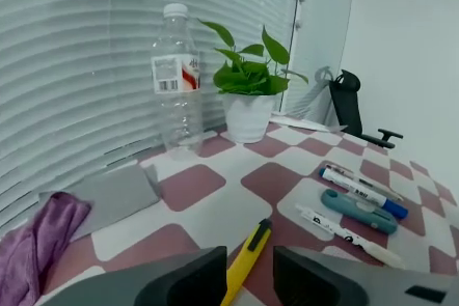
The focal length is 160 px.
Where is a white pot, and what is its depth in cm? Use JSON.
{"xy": [246, 113], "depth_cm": 26.9}
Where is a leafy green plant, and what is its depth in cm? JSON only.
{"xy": [240, 76], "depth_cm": 22.8}
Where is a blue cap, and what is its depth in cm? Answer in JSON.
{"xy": [389, 203], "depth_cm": 18.0}
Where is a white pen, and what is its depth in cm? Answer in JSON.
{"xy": [318, 220], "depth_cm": 16.3}
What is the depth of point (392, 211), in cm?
17.7
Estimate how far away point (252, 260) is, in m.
0.12
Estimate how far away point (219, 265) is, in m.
0.09
